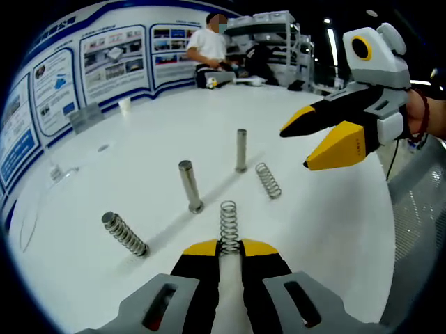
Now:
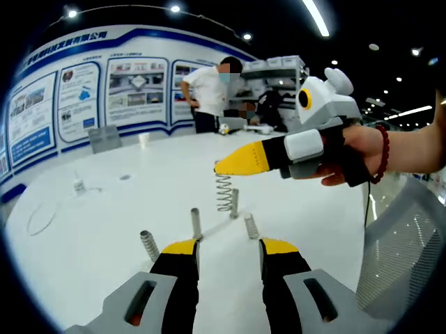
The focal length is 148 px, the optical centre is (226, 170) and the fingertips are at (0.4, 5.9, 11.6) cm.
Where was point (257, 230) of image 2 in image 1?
[278, 185]
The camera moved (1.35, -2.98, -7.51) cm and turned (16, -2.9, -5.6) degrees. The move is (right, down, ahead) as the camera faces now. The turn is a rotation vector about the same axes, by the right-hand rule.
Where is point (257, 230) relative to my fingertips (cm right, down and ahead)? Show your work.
In image 1: (278, 185)
Lens distortion: small
Corrected for the turn = (278, 185) rotated by (-16, 2.9, 5.6) degrees = (287, 236)
Shift in x = 287 - 257 = 30 px
Pixels from centre = 287 - 226 = 61 px
Depth = (focal length × move right - pixels from centre × move ahead) / shift = (148 × 1.35 - 61 × (-7.51)) / 30 = (199.8 - (-458.11)) / 30 = 657.91 / 30 = 21.9 cm
Right of the camera ≈ 4.9 cm
Down from the camera ≈ 9.6 cm
From the fingertips = (right, down, depth) - fingertips = (4.9, 9.6, 21.9) - (0.4, 5.9, 11.6) = (4.5, 3.7, 10.3) cm
Between the fingers? no
